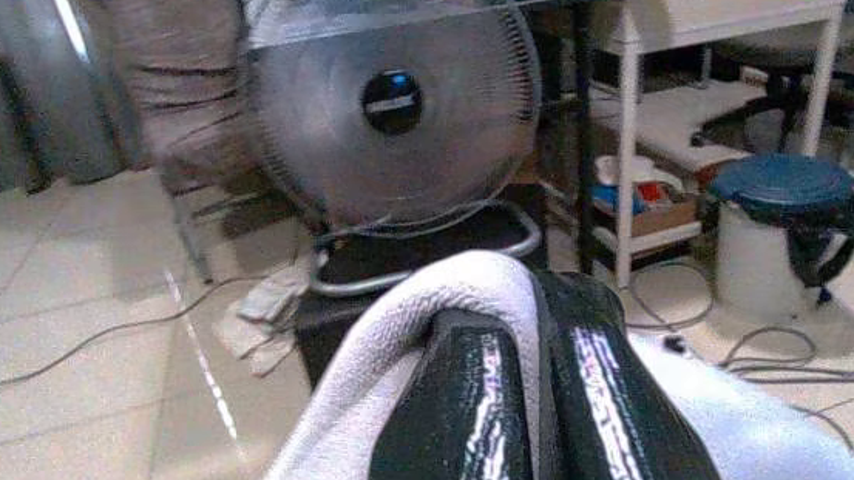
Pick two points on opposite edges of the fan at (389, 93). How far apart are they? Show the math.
Real span ≈ 43.5 cm
Endpoints: (250, 93), (539, 95)
Span in pixels = √((539 - 250)² + (95 - 93)²) = 289 px
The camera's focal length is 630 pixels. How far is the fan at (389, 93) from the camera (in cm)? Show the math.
Distance from the camera = focal length × real span / span in pixels = 630 × 43.5 / 289 = 94.8 cm
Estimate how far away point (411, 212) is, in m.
1.033
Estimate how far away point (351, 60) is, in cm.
91.8
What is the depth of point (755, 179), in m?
1.222
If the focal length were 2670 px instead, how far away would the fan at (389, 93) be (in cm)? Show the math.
Distance from the camera = focal length × real span / span in pixels = 2670 × 43.5 / 289 = 401.9 cm
